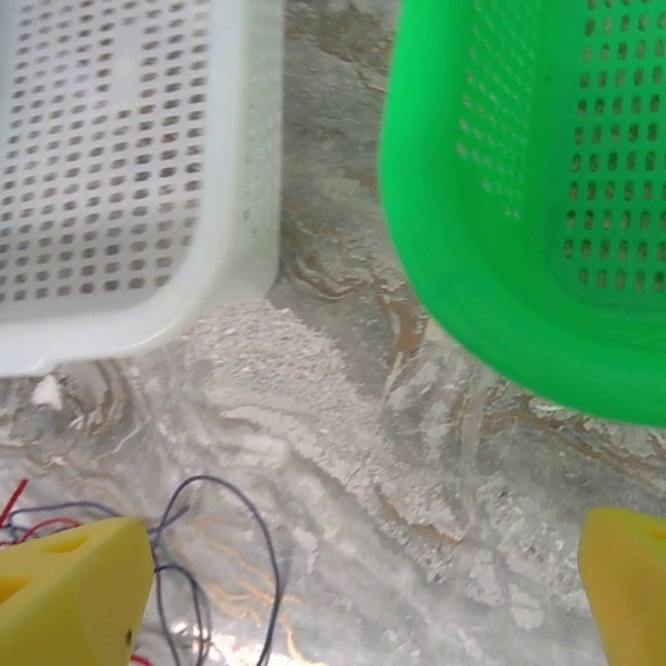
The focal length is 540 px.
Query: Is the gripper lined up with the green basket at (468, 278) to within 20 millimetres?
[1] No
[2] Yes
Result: 1
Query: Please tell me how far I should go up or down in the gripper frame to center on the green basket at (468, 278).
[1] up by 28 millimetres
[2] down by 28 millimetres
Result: 1
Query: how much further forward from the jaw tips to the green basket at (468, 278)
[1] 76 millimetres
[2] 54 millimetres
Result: 2
